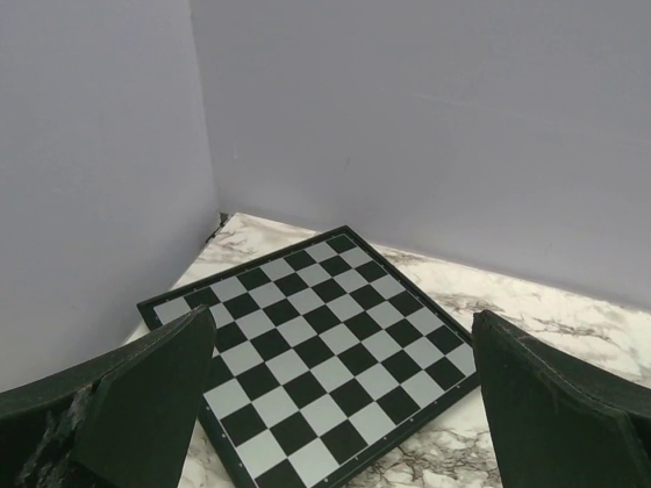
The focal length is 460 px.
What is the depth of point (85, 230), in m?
0.477
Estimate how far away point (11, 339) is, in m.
0.415
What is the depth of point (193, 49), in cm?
59.7
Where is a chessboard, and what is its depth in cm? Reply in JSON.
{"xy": [336, 360], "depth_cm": 51.5}
